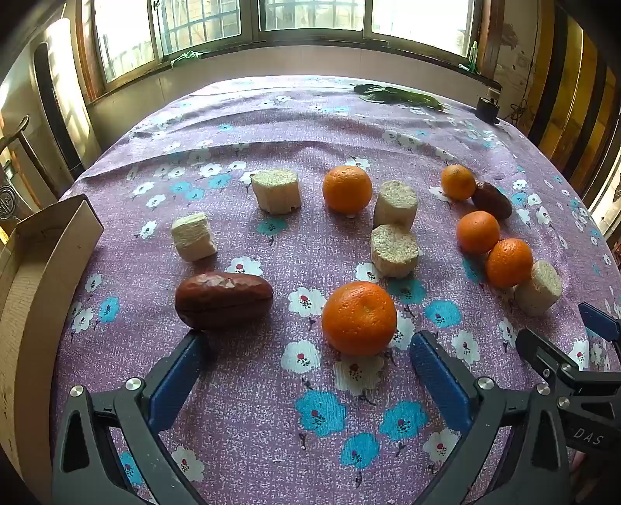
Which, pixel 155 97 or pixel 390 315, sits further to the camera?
pixel 155 97

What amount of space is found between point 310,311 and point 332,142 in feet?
0.633

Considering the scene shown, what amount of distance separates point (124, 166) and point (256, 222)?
0.739 feet

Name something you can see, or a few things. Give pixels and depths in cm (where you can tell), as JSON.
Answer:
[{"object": "tan cardboard box", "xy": [35, 272]}, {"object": "round orange tangerine", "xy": [358, 318], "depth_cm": 9.3}, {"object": "wrinkled dark-red date", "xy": [224, 298], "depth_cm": 10.1}]

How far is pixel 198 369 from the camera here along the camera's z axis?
94mm

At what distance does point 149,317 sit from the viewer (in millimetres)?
116

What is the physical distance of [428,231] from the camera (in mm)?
155

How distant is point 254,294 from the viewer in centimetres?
10.6

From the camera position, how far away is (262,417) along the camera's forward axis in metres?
0.089

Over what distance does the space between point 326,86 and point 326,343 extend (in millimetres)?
527

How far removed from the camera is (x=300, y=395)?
3.75 inches

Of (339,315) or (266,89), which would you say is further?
(266,89)

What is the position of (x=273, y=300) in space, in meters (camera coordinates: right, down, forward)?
(-0.020, 0.020, 0.125)

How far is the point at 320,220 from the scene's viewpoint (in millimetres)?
161

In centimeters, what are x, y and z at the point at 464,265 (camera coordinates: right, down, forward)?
(10.5, 0.3, 13.8)

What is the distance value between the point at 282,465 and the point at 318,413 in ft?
0.100

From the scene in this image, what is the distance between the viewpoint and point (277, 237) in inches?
5.99

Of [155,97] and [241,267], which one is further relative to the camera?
[155,97]
